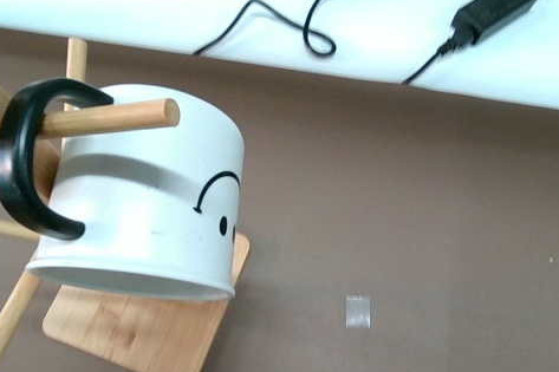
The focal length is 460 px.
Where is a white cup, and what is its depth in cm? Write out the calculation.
Position in the image: (154, 191)
Edges: (56, 180), (238, 200)
Size in pixels = √((238 - 56)² + (200 - 180)²) = 183 px
Actual size ≈ 8.2 cm
Depth = focal length · actual size / size in pixels = 460 · 8.2 / 183 = 20.6 cm
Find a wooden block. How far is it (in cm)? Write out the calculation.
Position in the image: (160, 339)
Edges: (62, 287), (210, 347)
Size in pixels = √((210 - 62)² + (347 - 287)²) = 160 px
Actual size ≈ 15.9 cm
Depth = focal length · actual size / size in pixels = 460 · 15.9 / 160 = 45.7 cm
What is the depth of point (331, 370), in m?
0.440
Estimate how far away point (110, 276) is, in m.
0.232
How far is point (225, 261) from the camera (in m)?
0.212
